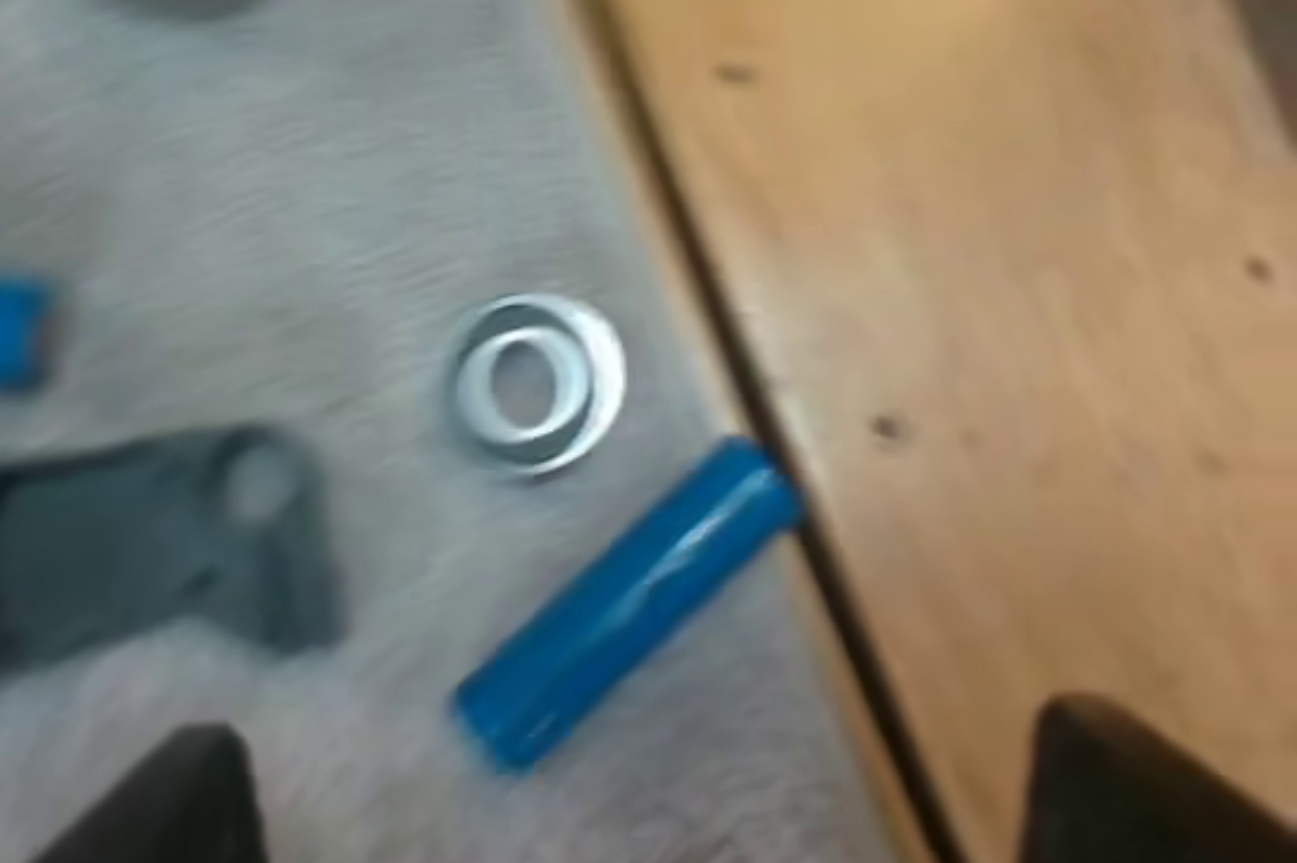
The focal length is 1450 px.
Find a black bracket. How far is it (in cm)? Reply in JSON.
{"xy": [36, 556], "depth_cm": 23.8}
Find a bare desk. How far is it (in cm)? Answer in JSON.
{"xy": [1012, 261], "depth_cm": 24.6}
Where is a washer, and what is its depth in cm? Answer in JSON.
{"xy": [535, 382], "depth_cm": 24.5}
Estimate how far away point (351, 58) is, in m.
0.255
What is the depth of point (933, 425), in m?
0.243
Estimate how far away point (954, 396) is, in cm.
24.3
